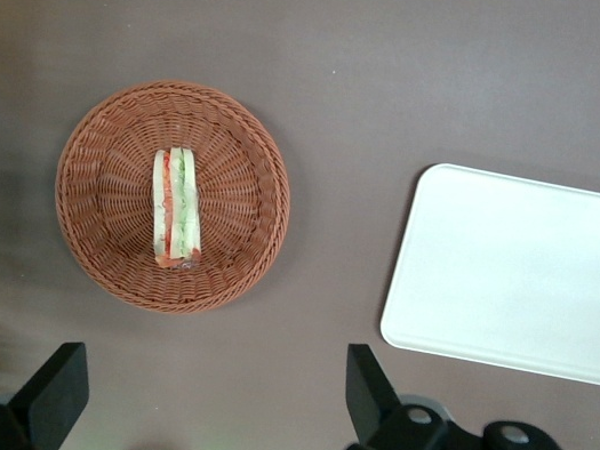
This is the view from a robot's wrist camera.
### If you measured straight from the sandwich at (174,208) to the cream tray at (506,272) with a ruler, what would you get, in mm? Answer in a sentence.
In the real scene, the sandwich at (174,208) and the cream tray at (506,272) are separated by 457 millimetres, point to point.

### Does the round reddish-brown basket at (101,259) fit in 100 millimetres of space side to side? Yes or no?
no

### which is nearer, the sandwich at (174,208) or the cream tray at (506,272)
Answer in a sentence.
Comparing the sandwich at (174,208) and the cream tray at (506,272), the smaller distance from the camera belongs to the sandwich.

### what depth is the round reddish-brown basket at (101,259) at
Measure in mm. Answer in a sentence.
As far as I can tell, the round reddish-brown basket at (101,259) is 585 millimetres from the camera.

